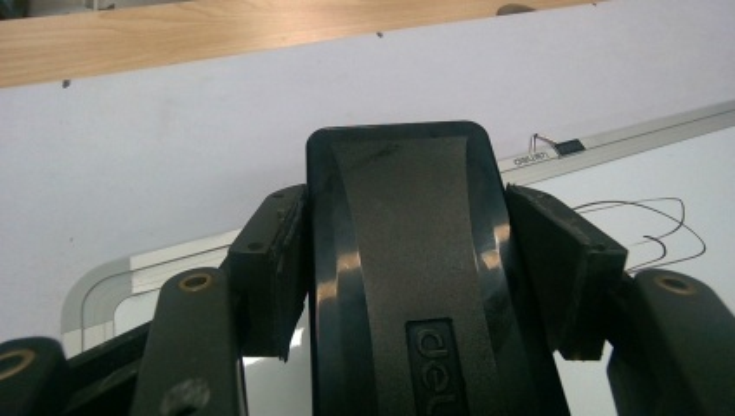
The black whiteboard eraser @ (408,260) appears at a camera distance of 0.075m.
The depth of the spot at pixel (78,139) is 0.200m.
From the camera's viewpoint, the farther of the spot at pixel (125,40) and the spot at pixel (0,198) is the spot at pixel (125,40).
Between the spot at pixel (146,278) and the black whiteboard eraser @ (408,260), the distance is 0.127m.
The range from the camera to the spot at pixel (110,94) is 0.218m.
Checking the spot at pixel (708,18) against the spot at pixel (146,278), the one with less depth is the spot at pixel (146,278).
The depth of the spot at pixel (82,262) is 0.166m.
